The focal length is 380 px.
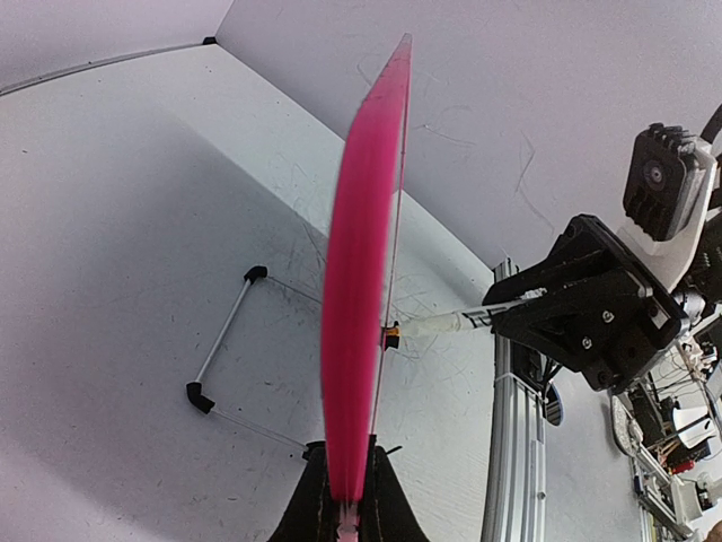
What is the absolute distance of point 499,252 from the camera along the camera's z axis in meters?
0.74

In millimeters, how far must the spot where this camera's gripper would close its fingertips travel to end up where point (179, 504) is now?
190

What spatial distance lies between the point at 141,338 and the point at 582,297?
290mm

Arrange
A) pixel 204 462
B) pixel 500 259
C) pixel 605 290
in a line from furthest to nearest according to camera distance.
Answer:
pixel 500 259, pixel 204 462, pixel 605 290

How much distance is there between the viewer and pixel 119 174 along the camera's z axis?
12.91 inches

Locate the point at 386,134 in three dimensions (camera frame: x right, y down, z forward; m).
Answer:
(0.005, -0.017, 0.049)

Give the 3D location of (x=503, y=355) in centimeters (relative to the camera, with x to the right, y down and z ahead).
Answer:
(23.4, 14.0, 54.9)

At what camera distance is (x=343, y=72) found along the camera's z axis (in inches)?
25.10

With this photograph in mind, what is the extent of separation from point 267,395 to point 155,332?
0.10 m

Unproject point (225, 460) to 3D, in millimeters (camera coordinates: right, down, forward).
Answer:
(-91, 141, 242)

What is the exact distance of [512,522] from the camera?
34.3cm

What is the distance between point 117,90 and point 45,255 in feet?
0.89

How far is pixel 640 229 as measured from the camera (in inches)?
6.40

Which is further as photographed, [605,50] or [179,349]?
[605,50]

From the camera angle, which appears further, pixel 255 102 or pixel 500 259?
pixel 500 259

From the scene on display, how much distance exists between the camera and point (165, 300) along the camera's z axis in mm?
289

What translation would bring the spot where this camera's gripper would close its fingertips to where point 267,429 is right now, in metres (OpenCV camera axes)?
(-0.066, 0.078, 0.184)

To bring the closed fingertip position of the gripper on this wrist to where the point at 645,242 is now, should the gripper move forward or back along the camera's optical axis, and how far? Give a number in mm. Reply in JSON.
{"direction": "forward", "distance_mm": 68}

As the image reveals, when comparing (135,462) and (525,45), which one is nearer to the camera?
(135,462)

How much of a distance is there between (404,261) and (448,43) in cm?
37.8

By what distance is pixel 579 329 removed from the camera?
184 millimetres

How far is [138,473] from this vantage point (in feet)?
0.65

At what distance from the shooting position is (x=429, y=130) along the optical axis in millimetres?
653

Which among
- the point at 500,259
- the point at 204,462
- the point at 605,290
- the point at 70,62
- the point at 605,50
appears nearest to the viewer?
the point at 605,290

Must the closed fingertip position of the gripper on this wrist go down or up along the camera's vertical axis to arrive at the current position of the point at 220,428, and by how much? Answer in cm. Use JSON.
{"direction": "down", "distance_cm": 6.9}

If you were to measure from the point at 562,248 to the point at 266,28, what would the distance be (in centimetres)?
67.6

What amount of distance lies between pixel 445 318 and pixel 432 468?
0.26 metres
